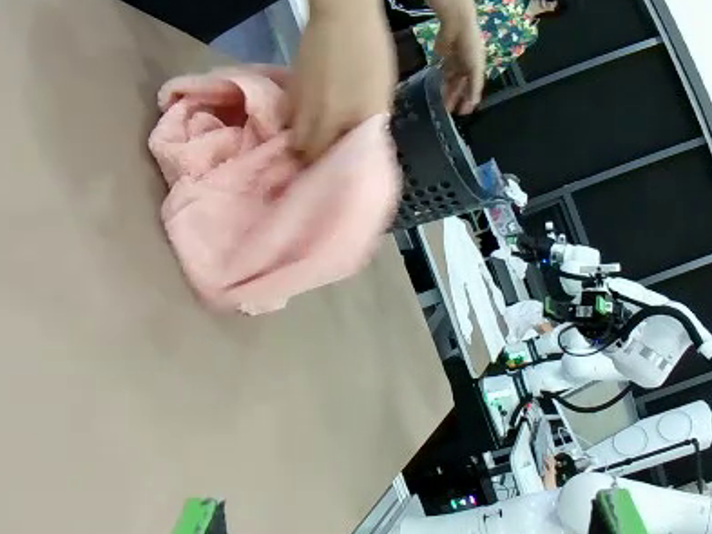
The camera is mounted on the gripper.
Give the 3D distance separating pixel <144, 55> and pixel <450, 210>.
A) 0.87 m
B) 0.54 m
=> B)
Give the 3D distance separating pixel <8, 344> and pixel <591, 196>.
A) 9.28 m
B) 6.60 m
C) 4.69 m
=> C)
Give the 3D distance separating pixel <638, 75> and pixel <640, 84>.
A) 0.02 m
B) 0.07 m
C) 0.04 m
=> B)
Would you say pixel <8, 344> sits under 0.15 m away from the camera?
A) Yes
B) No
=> B)
